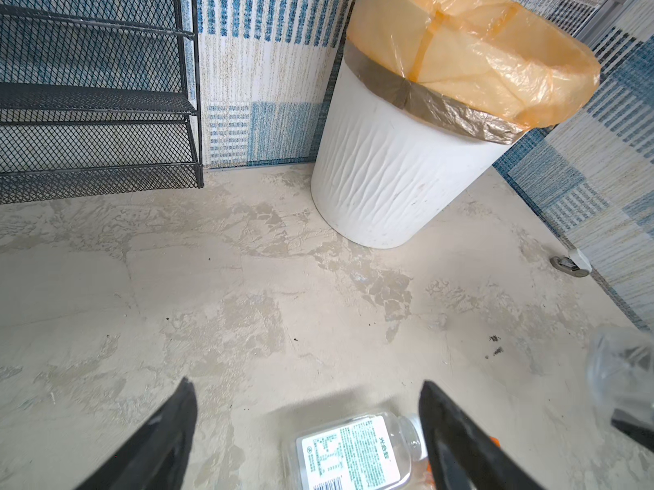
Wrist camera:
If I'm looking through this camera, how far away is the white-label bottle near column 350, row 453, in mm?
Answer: 279
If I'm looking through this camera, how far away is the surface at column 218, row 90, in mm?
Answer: 389
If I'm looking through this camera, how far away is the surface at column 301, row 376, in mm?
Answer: 338
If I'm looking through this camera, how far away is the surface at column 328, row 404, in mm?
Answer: 332
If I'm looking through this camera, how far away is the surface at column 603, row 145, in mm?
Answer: 627
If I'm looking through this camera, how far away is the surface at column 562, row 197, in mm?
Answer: 706
